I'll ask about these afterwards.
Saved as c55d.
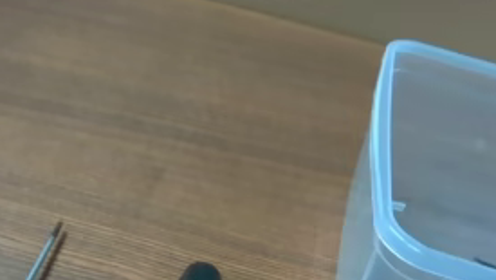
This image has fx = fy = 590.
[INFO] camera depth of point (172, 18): 54.5 cm
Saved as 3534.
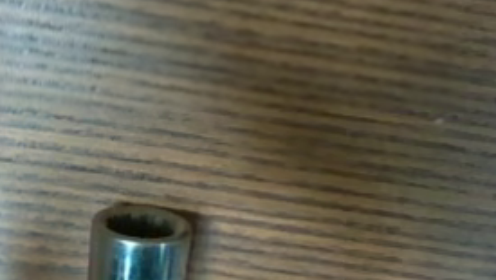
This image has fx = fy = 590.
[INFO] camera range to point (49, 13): 9.7 cm
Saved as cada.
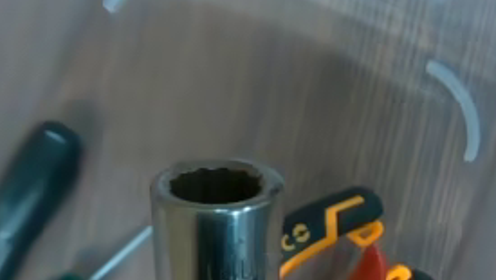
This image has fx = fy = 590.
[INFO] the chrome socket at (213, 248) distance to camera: 7.3 cm
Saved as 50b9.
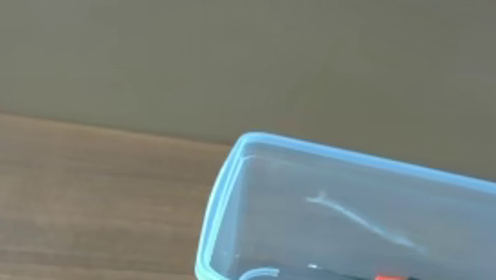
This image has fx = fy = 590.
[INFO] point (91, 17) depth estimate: 57.9 cm
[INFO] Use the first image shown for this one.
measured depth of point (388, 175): 22.0 cm
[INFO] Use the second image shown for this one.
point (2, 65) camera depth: 9.8 cm
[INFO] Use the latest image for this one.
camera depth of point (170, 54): 59.7 cm
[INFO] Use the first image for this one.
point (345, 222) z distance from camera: 35.3 cm
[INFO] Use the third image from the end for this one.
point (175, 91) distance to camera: 10.1 cm
